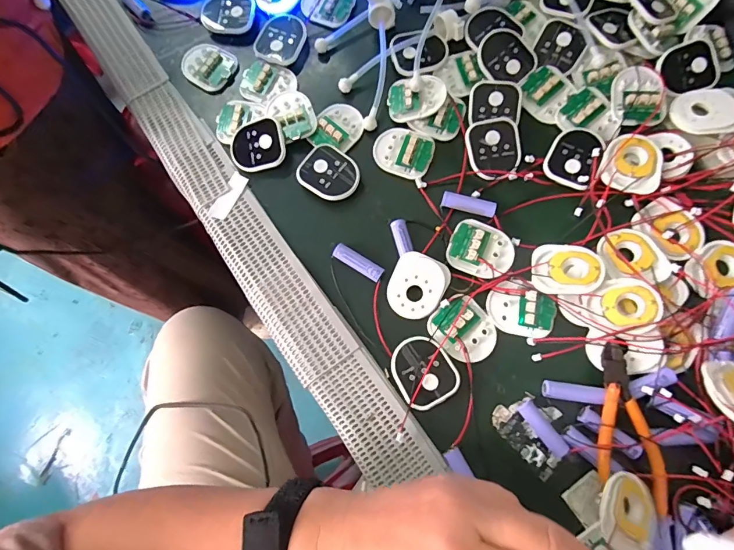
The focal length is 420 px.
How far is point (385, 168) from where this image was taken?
0.419 m

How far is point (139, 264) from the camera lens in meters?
0.640

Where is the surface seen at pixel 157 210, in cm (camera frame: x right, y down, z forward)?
(-29.8, -9.1, 60.2)

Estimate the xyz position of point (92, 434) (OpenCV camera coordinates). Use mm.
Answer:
(-697, 405, 1073)

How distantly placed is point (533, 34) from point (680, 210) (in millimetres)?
229

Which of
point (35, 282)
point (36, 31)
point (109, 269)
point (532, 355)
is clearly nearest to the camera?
point (532, 355)

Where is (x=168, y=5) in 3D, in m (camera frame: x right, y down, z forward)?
(-0.226, -0.307, 0.482)

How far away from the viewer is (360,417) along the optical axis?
368 millimetres

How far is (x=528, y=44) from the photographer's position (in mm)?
437

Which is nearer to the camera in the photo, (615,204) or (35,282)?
(615,204)

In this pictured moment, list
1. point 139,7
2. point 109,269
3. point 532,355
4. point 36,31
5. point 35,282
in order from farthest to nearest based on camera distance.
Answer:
point 35,282
point 109,269
point 139,7
point 36,31
point 532,355

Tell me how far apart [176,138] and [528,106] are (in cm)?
35.8

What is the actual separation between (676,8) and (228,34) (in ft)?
1.520

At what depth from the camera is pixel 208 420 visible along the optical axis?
0.493m

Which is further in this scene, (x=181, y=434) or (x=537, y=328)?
(x=181, y=434)

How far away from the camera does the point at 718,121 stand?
395 mm

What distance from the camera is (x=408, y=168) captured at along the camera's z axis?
41.6cm

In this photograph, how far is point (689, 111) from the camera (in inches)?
15.80

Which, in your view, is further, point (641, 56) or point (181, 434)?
point (181, 434)

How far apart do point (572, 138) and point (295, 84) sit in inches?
11.16

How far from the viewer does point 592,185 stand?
1.281ft

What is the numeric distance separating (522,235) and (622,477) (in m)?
0.219

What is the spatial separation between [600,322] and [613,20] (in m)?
0.314
